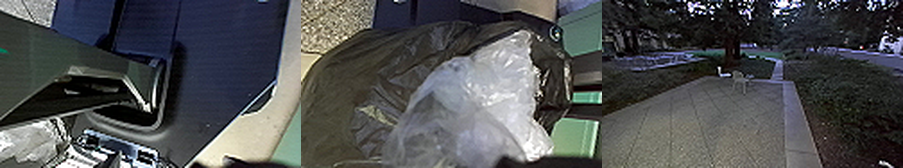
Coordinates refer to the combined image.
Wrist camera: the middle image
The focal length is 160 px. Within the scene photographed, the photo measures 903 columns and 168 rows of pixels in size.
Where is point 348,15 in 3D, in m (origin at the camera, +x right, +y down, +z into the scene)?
(-0.417, -0.280, 0.658)

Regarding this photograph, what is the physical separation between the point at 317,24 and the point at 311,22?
0.89 inches

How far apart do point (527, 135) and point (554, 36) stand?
0.582 metres

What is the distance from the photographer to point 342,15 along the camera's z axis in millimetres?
652

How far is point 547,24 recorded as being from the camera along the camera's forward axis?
601 millimetres

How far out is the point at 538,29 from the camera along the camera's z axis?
1.831 ft

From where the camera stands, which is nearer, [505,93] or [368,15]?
[505,93]

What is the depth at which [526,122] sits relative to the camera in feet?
0.437

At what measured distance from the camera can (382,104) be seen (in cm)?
13.7

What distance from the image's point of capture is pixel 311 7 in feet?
2.030

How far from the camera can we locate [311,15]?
616 mm

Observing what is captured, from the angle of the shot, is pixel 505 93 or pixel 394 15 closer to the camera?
pixel 505 93

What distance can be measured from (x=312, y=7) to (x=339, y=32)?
0.128m

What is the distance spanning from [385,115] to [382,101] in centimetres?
1.2

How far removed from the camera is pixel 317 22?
2.041ft

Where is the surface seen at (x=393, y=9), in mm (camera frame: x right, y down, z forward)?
(-161, -206, 450)

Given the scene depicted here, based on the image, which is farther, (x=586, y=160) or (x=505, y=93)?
(x=505, y=93)
